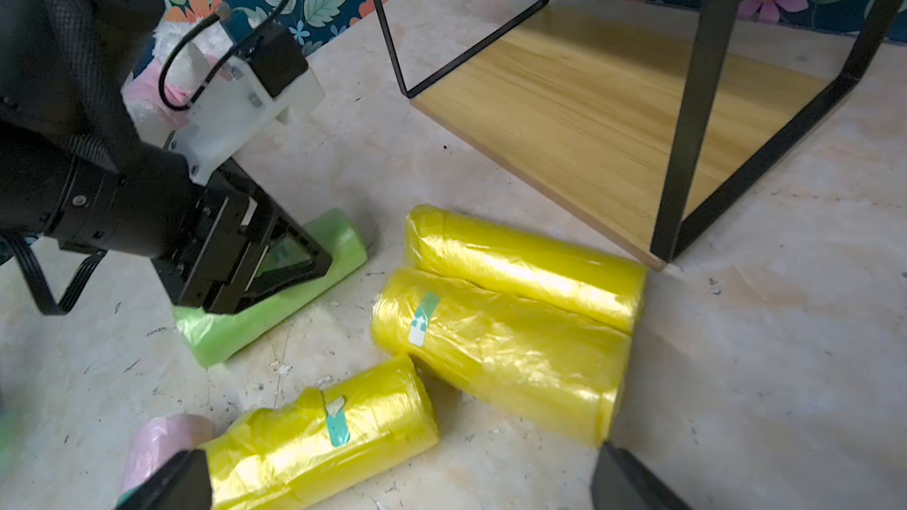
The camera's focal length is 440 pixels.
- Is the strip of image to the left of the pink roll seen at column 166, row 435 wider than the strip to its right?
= no
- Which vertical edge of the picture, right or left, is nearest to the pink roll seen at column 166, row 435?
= left
